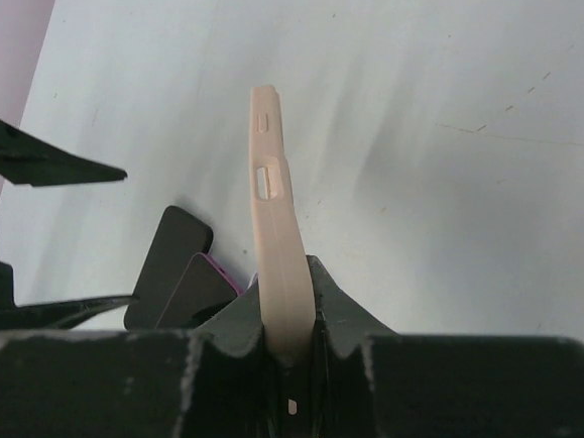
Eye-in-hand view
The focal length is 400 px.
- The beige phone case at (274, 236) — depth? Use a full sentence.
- The distance from the camera to the beige phone case at (274, 236) is 0.106 metres.
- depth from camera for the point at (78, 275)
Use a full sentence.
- The picture puts the point at (78, 275) at a depth of 0.517 metres.
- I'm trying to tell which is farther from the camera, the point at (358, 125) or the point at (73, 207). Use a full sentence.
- Between the point at (358, 125) and the point at (73, 207), the more distant from the lens is the point at (73, 207).
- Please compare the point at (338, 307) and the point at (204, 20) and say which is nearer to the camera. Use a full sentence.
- Looking at the point at (338, 307) and the point at (204, 20), what sits nearer the lens is the point at (338, 307).
